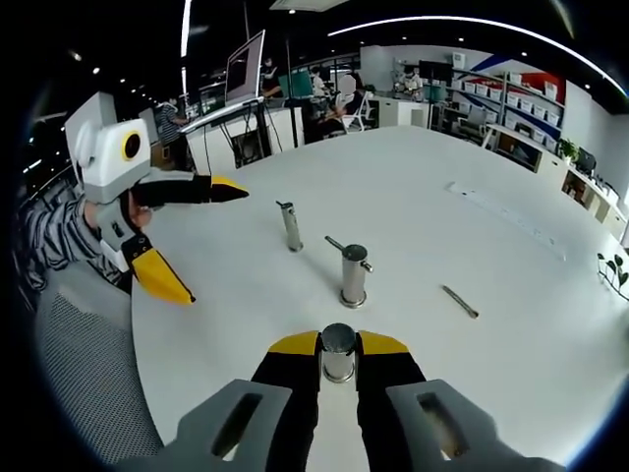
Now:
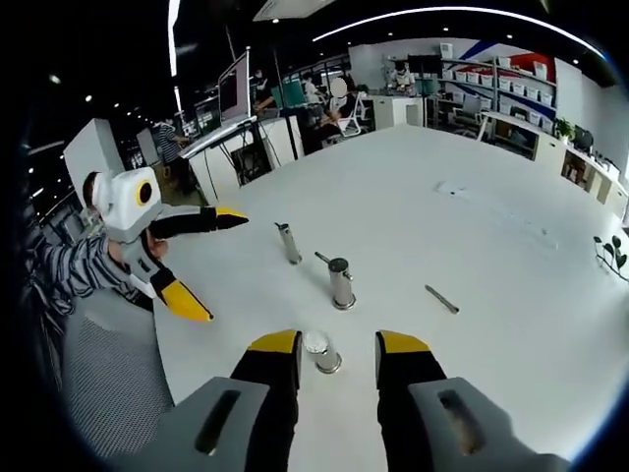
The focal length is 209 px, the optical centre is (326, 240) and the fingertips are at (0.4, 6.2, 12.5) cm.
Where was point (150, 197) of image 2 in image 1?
[137, 152]
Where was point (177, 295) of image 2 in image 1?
[151, 268]
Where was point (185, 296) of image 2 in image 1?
[161, 270]
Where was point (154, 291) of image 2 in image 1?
[125, 261]
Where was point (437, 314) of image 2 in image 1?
[455, 318]
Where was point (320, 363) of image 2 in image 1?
[330, 369]
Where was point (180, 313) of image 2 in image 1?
[154, 290]
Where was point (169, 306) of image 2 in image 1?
[141, 280]
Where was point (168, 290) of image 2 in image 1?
[141, 260]
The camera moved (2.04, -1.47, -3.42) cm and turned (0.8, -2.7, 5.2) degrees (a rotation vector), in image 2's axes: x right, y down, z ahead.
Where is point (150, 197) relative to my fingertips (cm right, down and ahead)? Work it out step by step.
In image 1: (137, 152)
Lens distortion: too large to triangulate
Depth by eye ≈ 16.8 cm
Right of the camera ≈ -19.8 cm
Down from the camera ≈ -4.9 cm
Offset = (right, down, depth) - fingertips = (-19.8, -4.9, 16.8) - (0.4, 6.2, 12.5) = (-20.2, -11.1, 4.3) cm
Would the fingertips close on that exact spot? no
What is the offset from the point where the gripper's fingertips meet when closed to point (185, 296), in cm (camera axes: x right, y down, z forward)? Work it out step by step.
In image 1: (161, 270)
Lens distortion: significant, but it mostly cancels in the depth
With the camera's turn undone = (161, 270) rotated by (-0.8, 2.7, -5.2) degrees = (179, 286)
Parallax in y = 286 - 296 = -10 px
Pixels from centre = 286 - 240 = 46 px
Depth = (focal length × move down - pixels from centre × move ahead) / parallax = (209 × (-1.47) - 46 × (-3.42)) / (-10) = (-307.23 - (-157.32)) / (-10) = -149.91 / (-10) = 15.0 cm
Right of the camera ≈ -12.6 cm
Down from the camera ≈ 5.0 cm
Offset = (right, down, depth) - fingertips = (-12.6, 5.0, 15.0) - (0.4, 6.2, 12.5) = (-13.0, -1.2, 2.5) cm
Would the fingertips close on that exact spot? no
